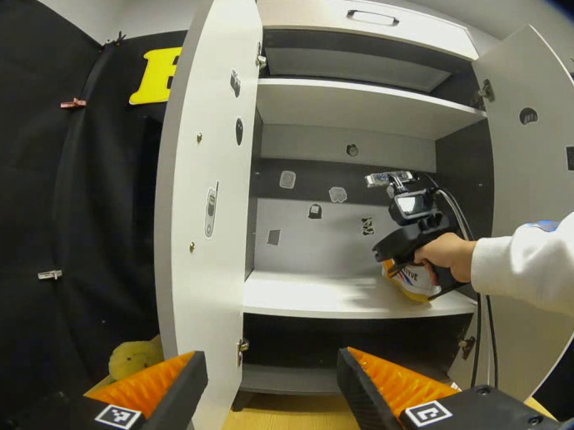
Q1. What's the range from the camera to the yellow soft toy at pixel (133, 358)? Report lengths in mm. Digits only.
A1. 483

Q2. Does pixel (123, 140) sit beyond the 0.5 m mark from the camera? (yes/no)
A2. yes

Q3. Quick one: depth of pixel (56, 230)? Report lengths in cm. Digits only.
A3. 69.4

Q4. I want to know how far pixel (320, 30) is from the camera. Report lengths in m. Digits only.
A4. 0.426

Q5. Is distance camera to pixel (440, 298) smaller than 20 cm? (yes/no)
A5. no

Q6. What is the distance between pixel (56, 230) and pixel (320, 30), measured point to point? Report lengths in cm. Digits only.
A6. 106.4

